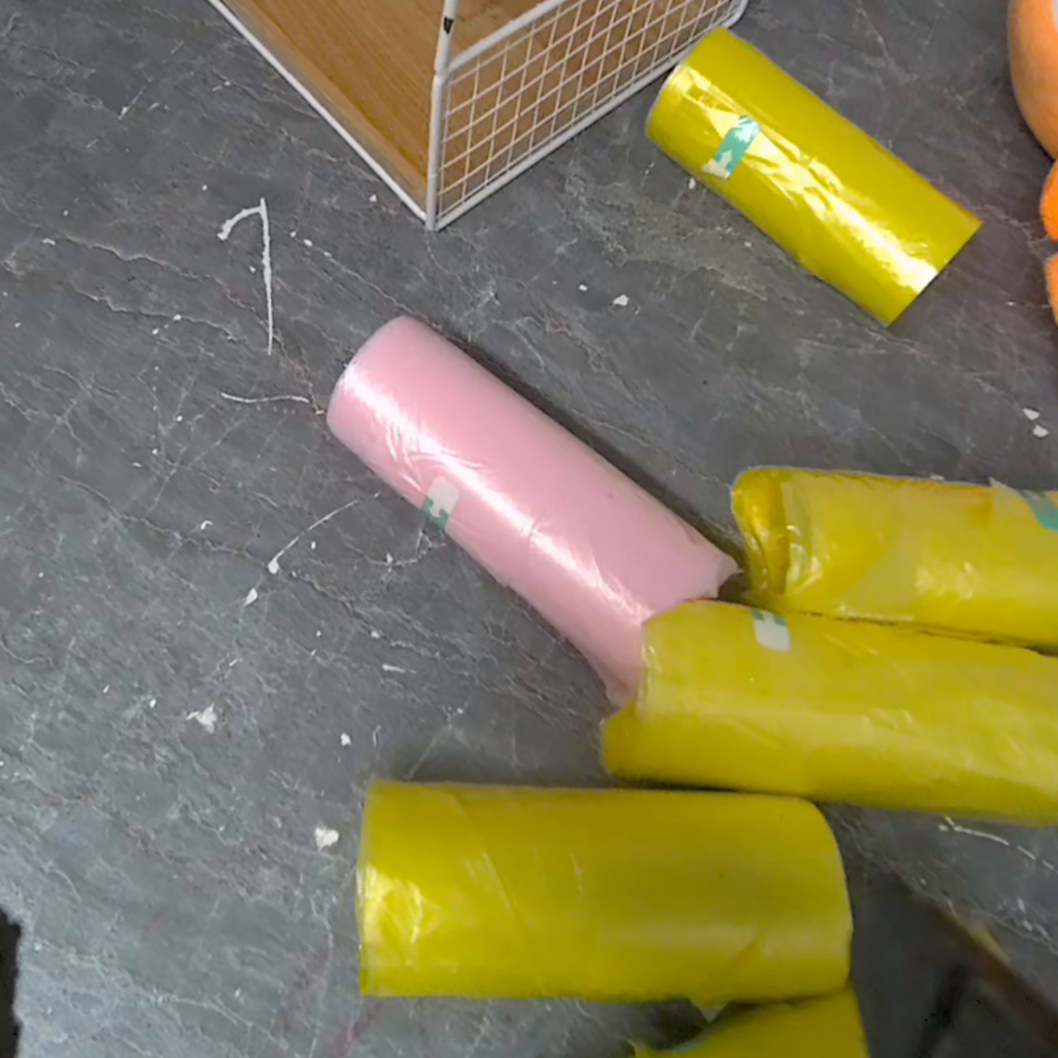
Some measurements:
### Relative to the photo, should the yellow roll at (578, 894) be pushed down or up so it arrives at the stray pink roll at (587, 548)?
Up.

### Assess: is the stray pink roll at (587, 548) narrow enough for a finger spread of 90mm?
Yes.

